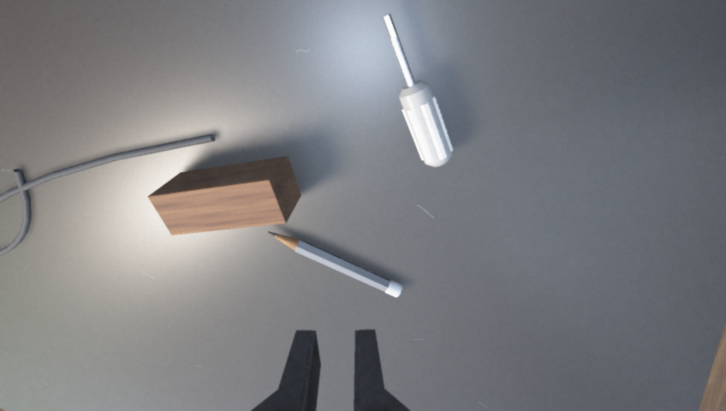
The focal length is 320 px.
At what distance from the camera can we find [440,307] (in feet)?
0.865

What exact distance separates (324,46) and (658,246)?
0.807ft

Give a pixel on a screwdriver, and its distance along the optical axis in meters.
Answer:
[420, 110], 0.164 meters

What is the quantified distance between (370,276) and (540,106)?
0.157 m

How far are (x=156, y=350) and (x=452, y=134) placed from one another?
37.7 cm

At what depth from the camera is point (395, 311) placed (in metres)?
0.272

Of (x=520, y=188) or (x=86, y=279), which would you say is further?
(x=86, y=279)

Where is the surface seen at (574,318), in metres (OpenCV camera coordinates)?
(0.168, 0.089, 0.253)

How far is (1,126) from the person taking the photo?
0.713 feet

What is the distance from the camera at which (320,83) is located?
0.589 ft

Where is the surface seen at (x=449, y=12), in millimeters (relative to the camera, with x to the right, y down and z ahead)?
(42, -94, 155)

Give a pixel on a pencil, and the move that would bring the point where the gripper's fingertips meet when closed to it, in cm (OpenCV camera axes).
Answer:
(340, 265), offset (-0.8, -0.7, 12.4)

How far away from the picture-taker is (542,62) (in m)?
0.162

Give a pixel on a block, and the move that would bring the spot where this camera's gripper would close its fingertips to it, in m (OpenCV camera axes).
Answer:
[228, 197], offset (-0.069, -0.056, 0.071)

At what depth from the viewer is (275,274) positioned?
10.40 inches

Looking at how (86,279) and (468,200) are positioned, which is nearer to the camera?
(468,200)

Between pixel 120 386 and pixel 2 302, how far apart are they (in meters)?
0.160

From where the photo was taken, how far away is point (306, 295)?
27.4 cm

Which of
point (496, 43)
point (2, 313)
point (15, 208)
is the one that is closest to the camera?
point (496, 43)

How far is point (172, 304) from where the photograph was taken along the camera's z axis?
30.1cm
